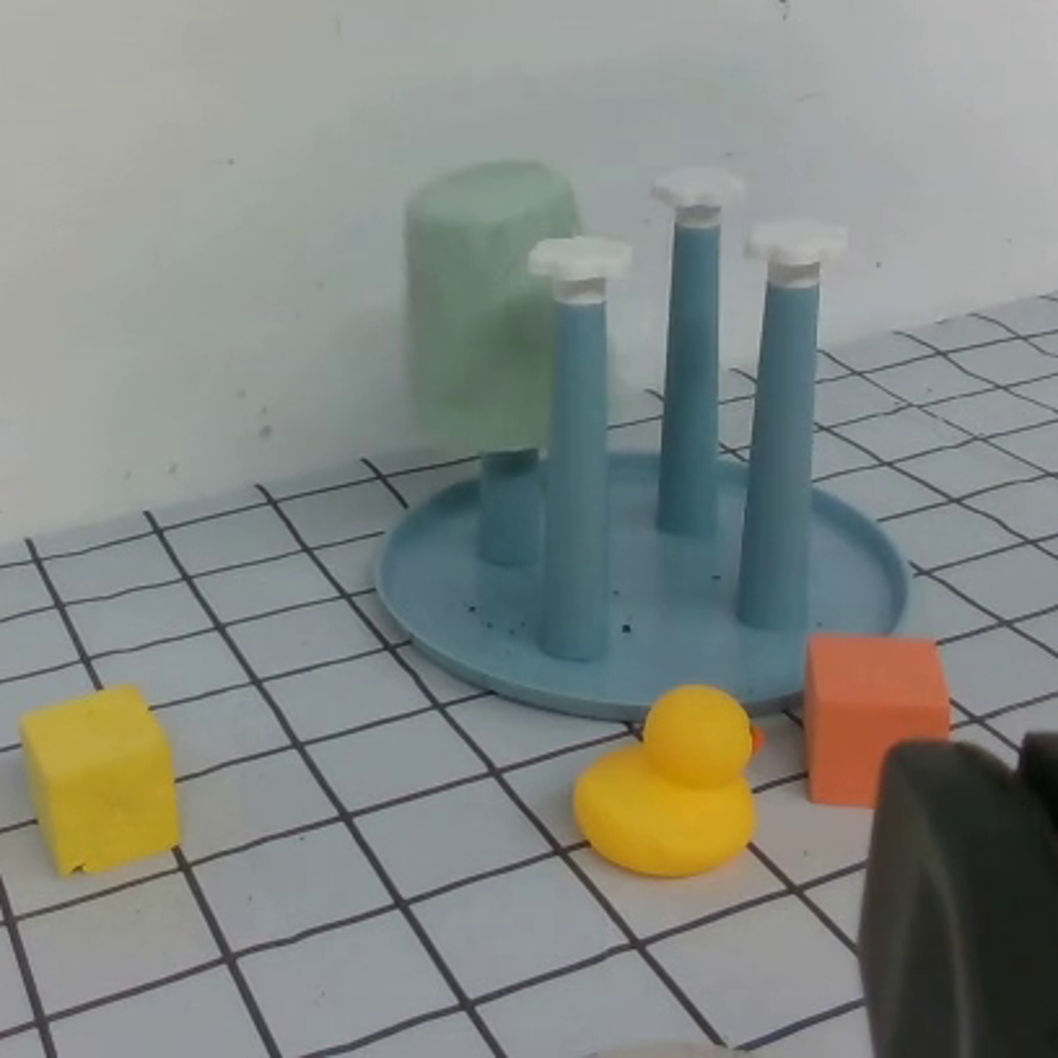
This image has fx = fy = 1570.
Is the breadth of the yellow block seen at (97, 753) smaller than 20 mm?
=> no
